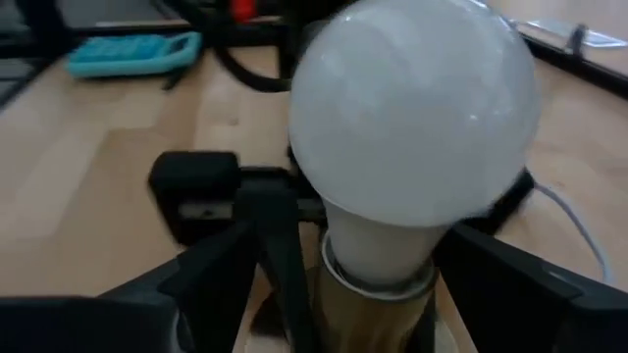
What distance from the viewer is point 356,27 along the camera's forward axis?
0.199 ft

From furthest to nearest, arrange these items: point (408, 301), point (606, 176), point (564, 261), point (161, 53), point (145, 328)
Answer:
point (161, 53)
point (606, 176)
point (564, 261)
point (408, 301)
point (145, 328)

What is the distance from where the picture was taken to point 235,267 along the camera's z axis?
3.39 inches

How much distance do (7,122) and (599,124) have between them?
0.601 meters

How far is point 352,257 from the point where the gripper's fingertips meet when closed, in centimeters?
3.0

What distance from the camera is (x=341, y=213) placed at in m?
0.069

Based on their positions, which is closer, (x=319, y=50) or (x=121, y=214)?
(x=319, y=50)

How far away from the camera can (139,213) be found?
22.2cm

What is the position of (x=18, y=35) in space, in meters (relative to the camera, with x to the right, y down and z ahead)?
(-0.397, -0.189, 0.421)

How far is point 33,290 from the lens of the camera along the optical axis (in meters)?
0.177

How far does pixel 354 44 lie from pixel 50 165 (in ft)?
0.981

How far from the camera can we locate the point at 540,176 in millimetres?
268

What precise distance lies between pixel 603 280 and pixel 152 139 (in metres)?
0.354

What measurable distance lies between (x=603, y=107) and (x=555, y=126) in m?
0.095

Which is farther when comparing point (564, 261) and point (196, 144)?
point (196, 144)

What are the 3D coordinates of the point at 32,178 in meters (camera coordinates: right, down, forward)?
(-0.219, 0.001, 0.244)

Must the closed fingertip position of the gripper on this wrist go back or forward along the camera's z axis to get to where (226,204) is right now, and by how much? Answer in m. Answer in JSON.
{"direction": "forward", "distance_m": 0.044}

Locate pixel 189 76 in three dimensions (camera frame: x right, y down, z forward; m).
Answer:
(-0.156, -0.124, 0.392)

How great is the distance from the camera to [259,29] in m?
0.470

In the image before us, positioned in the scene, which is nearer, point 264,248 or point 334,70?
point 334,70

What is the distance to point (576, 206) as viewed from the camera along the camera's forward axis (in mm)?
244

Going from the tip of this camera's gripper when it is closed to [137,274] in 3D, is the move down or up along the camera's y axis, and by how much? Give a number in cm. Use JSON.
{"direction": "down", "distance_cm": 3.9}

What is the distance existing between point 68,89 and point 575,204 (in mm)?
509

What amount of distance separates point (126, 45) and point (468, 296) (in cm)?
45.3

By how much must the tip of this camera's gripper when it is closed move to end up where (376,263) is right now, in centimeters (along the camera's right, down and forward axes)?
(0.4, 0.2, -3.1)

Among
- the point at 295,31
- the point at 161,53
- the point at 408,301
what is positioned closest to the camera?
the point at 408,301

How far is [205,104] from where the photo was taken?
34.0 cm
